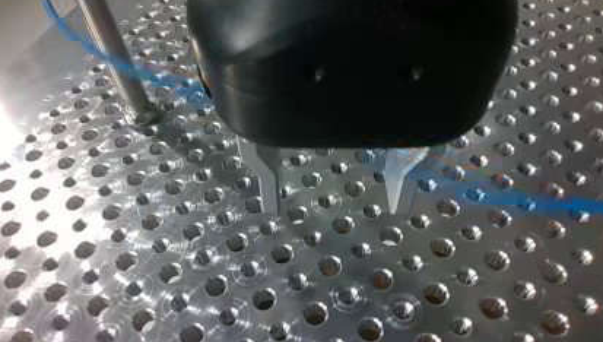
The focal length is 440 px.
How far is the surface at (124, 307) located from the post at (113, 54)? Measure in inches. About 4.5 in, straight-line.
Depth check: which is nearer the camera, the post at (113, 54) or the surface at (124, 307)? Looks like the surface at (124, 307).
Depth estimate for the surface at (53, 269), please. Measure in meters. About 0.183 m from the camera.
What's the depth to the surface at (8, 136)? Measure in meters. Roughly 0.238 m.
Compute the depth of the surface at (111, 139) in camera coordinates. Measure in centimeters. That's 23.0 cm.
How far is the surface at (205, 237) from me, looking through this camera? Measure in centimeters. Approximately 18.7 cm.
